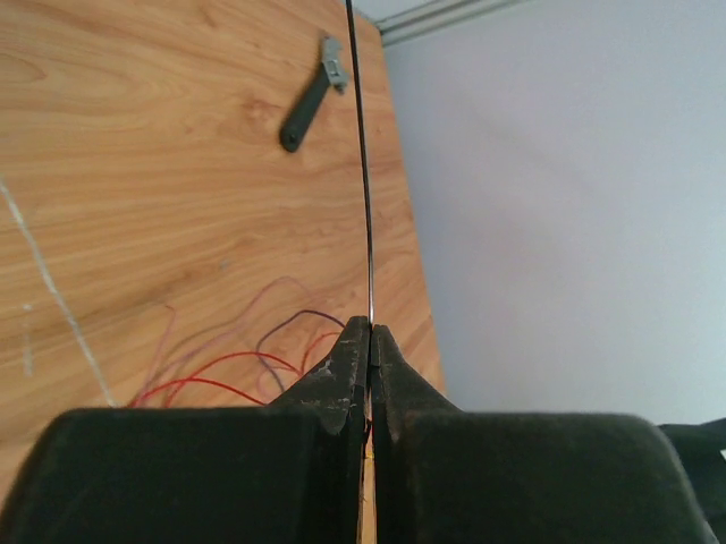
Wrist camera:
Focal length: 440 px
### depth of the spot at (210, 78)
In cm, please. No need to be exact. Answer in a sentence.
I'd say 31cm.

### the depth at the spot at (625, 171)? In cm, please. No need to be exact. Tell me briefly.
64cm from the camera.

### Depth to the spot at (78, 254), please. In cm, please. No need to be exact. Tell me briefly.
Close to 21cm.

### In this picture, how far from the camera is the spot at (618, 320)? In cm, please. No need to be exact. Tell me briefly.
Roughly 69cm from the viewpoint.

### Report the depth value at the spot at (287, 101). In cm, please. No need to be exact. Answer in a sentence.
Its depth is about 40cm.

